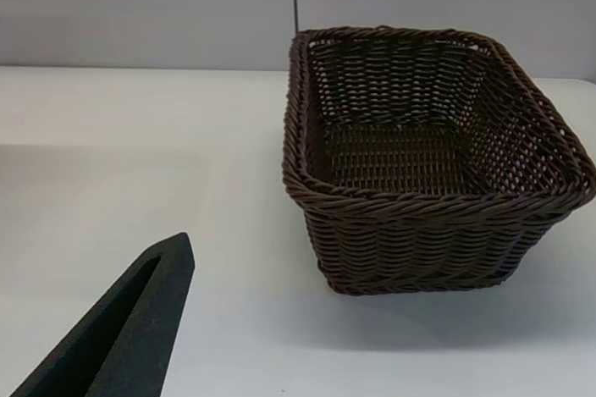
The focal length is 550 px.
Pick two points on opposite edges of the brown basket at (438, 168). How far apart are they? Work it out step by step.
Actual span ≈ 19.7 cm
Opposite edges: (283, 162), (587, 156)
Span in pixels = √((587 - 283)² + (162 - 156)²) = 304 px
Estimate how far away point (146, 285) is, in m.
0.10
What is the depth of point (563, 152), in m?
0.37
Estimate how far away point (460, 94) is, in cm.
55.2
